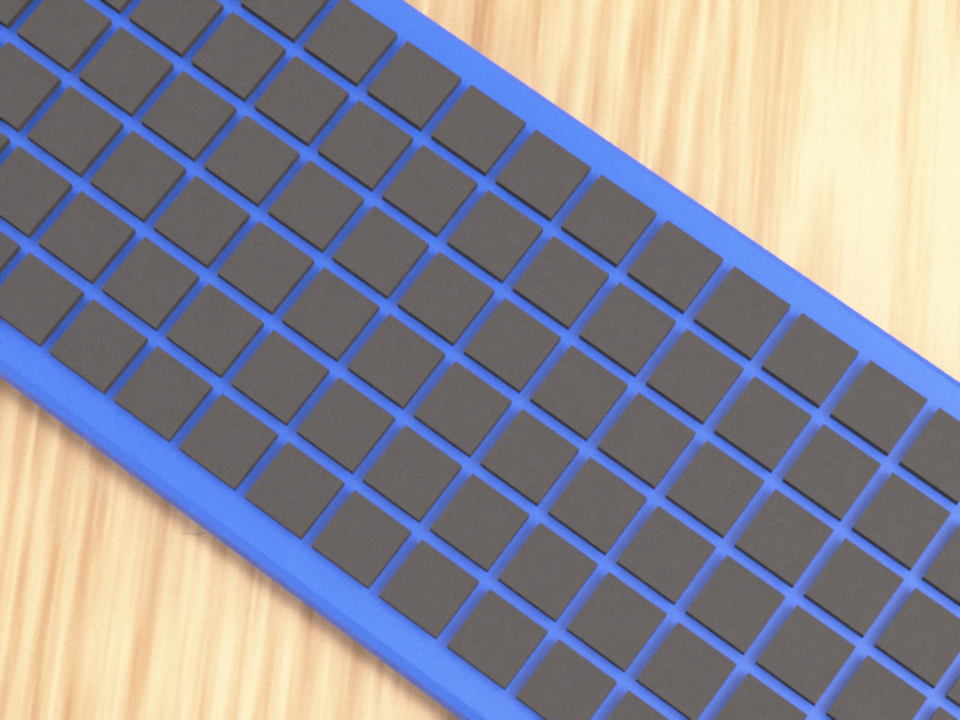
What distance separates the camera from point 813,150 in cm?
62.4

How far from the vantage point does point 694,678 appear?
0.569 m

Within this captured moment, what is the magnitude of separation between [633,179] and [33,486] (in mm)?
157

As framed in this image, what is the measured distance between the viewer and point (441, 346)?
1.949 ft

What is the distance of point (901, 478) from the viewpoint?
1.910ft

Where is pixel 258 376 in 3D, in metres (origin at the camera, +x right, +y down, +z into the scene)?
(-0.051, 0.004, 0.589)

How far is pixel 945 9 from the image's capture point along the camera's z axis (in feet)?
2.083

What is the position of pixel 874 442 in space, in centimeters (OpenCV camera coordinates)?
(9.0, 1.9, 58.5)

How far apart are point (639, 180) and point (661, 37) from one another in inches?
1.80

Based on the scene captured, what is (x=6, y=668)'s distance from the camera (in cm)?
58.6

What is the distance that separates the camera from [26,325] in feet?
1.943

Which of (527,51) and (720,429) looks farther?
(527,51)

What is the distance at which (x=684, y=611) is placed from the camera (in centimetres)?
57.6

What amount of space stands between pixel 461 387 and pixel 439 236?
0.125 feet

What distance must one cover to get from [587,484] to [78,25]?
0.540 feet

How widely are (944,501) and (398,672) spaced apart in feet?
0.425

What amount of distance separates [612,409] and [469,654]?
0.217 ft

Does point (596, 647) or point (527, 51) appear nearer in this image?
point (596, 647)

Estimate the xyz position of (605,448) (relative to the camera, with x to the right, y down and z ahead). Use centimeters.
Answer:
(2.8, 2.0, 58.4)

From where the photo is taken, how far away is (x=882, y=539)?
0.578 metres
